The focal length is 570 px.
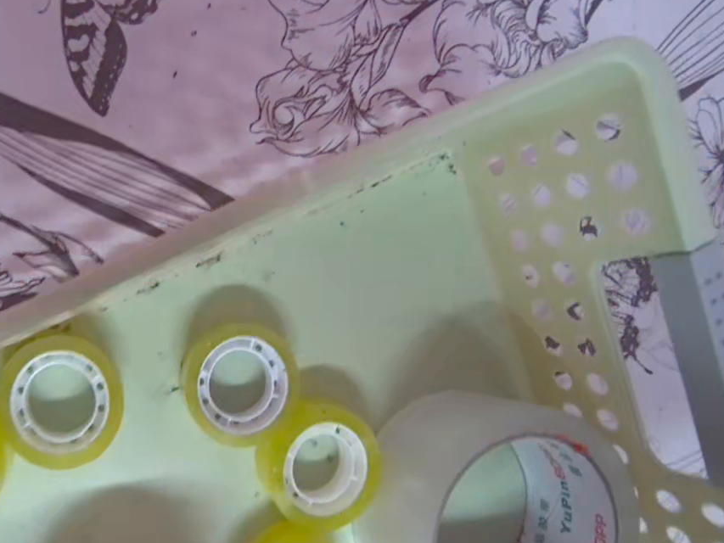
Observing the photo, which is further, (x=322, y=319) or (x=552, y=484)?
(x=552, y=484)

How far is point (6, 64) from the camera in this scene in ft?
0.632

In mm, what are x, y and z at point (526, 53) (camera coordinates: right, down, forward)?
(64, -85, 294)

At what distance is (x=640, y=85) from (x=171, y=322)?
163mm

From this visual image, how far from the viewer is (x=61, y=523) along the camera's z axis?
0.192 metres

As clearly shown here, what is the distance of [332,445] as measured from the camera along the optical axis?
23.9cm

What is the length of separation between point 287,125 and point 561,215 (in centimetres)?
10.6

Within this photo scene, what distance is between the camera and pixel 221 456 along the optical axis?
0.223 m

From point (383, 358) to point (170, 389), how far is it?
9.3 cm

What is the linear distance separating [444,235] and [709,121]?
14.4 centimetres

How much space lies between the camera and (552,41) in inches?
11.83

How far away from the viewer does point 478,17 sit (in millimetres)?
284

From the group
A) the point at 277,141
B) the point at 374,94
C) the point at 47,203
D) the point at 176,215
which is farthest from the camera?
the point at 374,94

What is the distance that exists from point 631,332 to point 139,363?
0.761 feet

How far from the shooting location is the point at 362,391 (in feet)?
0.831

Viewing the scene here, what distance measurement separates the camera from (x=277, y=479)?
0.218m

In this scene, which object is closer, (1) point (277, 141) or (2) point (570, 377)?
(1) point (277, 141)

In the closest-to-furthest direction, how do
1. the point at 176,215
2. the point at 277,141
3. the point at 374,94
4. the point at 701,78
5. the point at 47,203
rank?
the point at 47,203 < the point at 176,215 < the point at 277,141 < the point at 374,94 < the point at 701,78

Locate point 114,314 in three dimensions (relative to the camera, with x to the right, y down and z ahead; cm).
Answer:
(-9.5, 1.5, 20.6)

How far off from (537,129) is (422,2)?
77 mm

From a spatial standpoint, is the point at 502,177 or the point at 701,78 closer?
the point at 502,177

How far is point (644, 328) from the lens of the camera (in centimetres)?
32.2

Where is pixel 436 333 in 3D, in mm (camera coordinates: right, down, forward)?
(29, 27, 270)
